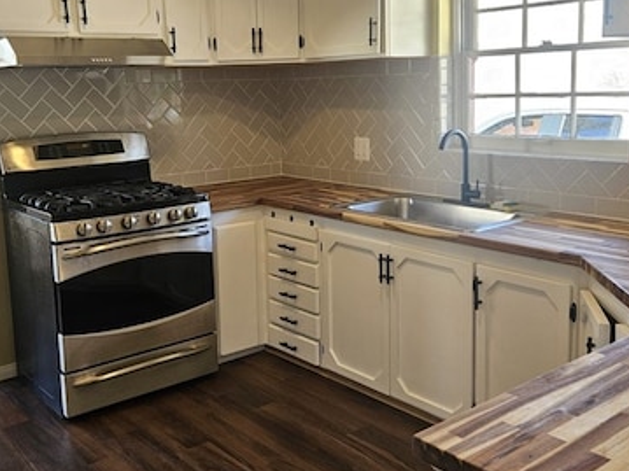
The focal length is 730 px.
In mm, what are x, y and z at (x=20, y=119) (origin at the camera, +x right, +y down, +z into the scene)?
(-1396, -549, 3404)

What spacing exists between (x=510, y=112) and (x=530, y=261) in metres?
1.04

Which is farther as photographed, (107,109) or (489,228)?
(107,109)

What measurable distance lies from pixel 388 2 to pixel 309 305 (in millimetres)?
1421

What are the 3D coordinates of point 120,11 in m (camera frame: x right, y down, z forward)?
(-0.90, -1.04, 3.30)

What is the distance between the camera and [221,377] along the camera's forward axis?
11.5 feet

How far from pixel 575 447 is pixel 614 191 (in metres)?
1.96

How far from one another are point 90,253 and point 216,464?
3.26 ft

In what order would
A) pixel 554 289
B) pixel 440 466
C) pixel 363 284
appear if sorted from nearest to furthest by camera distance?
1. pixel 440 466
2. pixel 554 289
3. pixel 363 284

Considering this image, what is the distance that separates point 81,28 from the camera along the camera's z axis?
10.5 ft

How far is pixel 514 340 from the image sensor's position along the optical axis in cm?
258

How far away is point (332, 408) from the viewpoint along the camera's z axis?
3172 millimetres

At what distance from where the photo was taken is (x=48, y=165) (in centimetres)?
342

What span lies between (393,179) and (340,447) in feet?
4.53

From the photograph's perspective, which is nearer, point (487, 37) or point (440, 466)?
point (440, 466)

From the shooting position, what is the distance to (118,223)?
3.06m

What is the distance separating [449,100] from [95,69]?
5.74 feet

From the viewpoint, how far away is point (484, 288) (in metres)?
2.62

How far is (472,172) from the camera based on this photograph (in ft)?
10.9

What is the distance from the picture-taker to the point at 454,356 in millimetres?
2799

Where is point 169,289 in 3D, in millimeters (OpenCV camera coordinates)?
(-656, 242, 3293)

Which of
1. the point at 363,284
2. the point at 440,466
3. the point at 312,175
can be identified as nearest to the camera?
the point at 440,466
